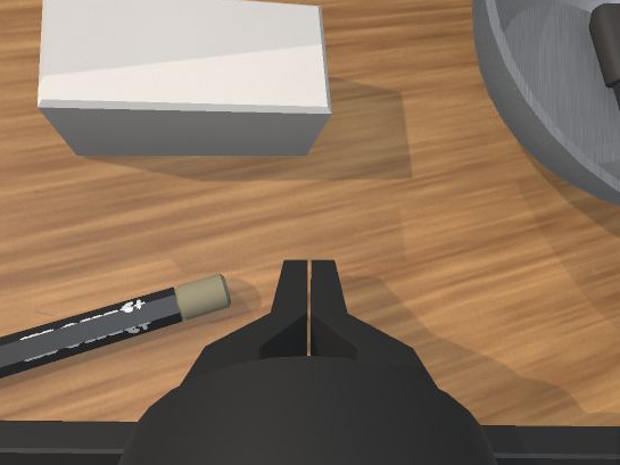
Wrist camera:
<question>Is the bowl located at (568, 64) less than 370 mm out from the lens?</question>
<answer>Yes</answer>
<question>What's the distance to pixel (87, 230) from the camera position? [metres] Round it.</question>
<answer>Roughly 0.12 m</answer>
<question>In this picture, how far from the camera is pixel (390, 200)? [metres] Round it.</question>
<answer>Roughly 0.14 m</answer>
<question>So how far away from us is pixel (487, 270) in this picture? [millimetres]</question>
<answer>Roughly 145 mm</answer>
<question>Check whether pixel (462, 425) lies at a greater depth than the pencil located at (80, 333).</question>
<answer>No</answer>
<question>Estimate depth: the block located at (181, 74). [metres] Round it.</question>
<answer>Roughly 0.10 m</answer>
